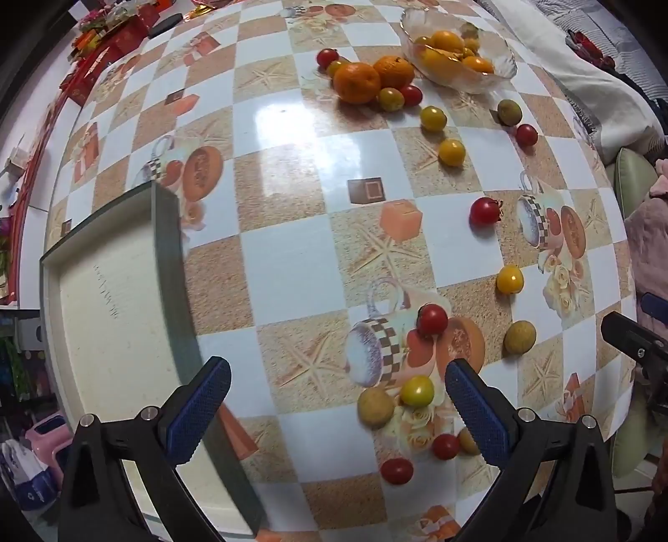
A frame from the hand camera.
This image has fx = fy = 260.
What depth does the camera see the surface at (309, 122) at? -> 17.6 cm
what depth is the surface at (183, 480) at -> 15.2 cm
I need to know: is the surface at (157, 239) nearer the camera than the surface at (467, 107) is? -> yep
